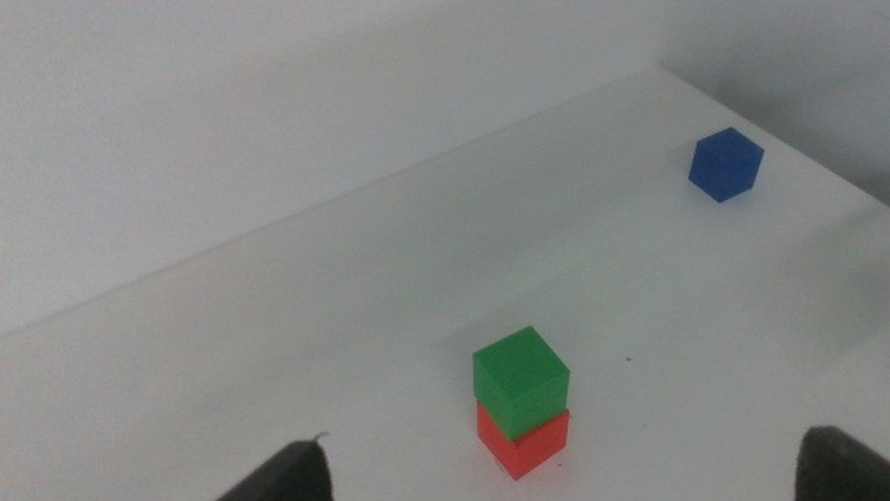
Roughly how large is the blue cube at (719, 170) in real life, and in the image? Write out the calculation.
True size ≈ 6.7 cm
Edges: (705, 192), (743, 137)
Apparent size = √((743 − 705)² + (192 − 137)²) = 67 px
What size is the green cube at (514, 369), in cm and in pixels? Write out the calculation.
True size ≈ 6.9 cm
Edges: (498, 341), (544, 421)
Apparent size = √((544 − 498)² + (421 − 341)²) = 92 px
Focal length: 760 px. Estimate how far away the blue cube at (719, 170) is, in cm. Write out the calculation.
Distance = focal length × true size / apparent size = 760 × 6.7 / 67 = 76.0 cm
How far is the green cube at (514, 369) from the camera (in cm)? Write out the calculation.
Distance = focal length × true size / apparent size = 760 × 6.9 / 92 = 57.0 cm
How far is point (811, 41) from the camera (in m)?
0.961
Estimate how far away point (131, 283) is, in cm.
71.8
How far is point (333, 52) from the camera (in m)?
0.706
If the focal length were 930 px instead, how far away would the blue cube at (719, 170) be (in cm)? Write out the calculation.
Distance = focal length × true size / apparent size = 930 × 6.7 / 67 = 93.0 cm
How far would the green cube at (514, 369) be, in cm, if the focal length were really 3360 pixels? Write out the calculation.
Distance = focal length × true size / apparent size = 3360 × 6.9 / 92 = 252.0 cm
